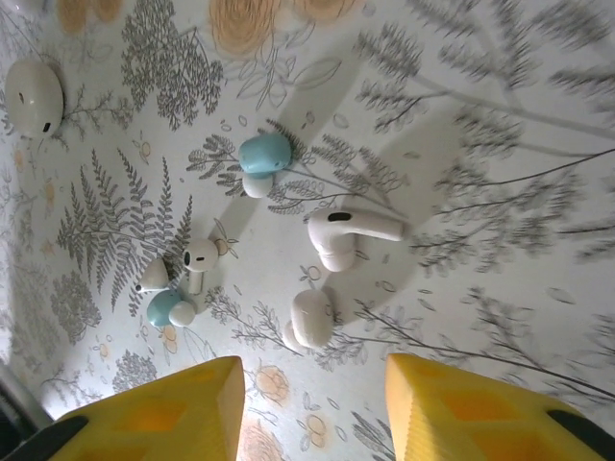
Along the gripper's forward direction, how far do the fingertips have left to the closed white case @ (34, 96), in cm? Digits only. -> 17.5
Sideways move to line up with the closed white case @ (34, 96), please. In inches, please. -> left 6.7
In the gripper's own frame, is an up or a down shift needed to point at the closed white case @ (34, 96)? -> up
